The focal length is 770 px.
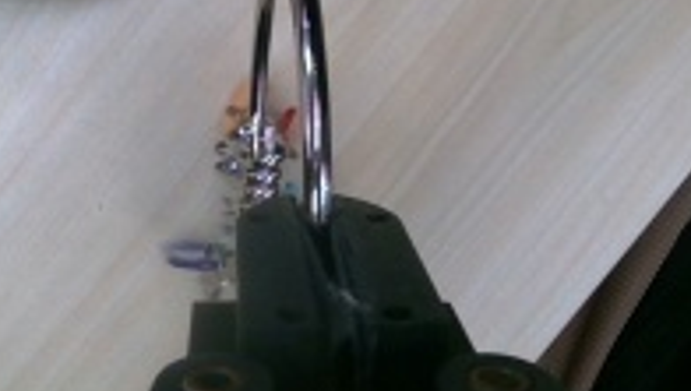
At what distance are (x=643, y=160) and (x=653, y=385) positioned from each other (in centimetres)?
12.2

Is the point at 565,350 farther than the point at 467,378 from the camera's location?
Yes

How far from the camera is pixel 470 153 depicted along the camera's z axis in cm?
28.5

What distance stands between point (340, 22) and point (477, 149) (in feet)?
0.222

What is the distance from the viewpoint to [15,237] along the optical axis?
25.1 centimetres

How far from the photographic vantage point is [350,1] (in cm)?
27.1

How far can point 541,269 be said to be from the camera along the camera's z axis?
0.294 meters

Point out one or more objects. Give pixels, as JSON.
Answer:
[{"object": "ring", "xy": [294, 36]}, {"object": "keys", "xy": [248, 149]}]

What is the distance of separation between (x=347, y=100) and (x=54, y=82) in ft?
0.334

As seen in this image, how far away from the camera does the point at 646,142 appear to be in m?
0.300

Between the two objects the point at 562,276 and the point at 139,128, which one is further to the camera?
the point at 562,276

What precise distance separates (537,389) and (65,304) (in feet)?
0.712

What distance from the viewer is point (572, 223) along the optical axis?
0.970 ft

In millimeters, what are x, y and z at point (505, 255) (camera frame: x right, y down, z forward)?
(58, 22, 291)

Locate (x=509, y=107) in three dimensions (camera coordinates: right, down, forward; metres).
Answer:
(0.058, -0.032, 0.287)

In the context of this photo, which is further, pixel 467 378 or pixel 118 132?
pixel 118 132

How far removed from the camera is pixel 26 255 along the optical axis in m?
0.252

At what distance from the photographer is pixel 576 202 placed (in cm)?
29.5
